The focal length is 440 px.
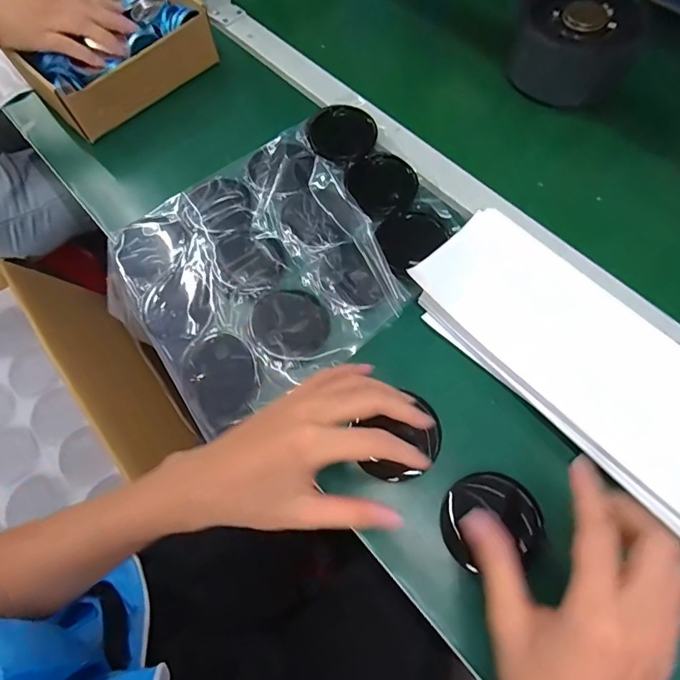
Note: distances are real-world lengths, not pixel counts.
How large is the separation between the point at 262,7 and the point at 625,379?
79.2 centimetres

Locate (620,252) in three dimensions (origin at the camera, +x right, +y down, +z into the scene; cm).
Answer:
(38.5, -12.0, 60.8)

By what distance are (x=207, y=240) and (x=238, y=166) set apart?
0.110 meters

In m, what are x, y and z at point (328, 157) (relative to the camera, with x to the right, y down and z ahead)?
(-0.013, -0.208, 0.503)

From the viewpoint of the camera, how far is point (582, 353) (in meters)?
0.402

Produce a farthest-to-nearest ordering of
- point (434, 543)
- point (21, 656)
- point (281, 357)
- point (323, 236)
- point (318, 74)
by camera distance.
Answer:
point (318, 74) > point (323, 236) > point (281, 357) > point (434, 543) > point (21, 656)

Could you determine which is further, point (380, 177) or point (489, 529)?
point (380, 177)

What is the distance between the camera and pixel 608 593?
0.787 feet

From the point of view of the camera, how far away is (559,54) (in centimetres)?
50.6

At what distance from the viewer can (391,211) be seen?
464mm

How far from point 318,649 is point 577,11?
0.743m

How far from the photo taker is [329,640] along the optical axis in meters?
0.448

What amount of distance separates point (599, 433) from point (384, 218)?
0.932 ft

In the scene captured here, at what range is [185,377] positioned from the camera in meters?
0.417

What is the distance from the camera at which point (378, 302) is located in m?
0.433

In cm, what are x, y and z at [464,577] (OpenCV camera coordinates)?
(9.8, 18.6, 34.7)

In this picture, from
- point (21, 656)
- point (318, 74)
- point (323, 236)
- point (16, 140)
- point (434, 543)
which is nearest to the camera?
point (21, 656)

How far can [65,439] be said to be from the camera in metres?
0.602

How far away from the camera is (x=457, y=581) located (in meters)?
0.346

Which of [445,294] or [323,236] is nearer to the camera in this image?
[445,294]

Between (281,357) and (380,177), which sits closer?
(281,357)

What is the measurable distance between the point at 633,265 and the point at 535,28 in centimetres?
32.4

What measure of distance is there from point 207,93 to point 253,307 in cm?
35.3
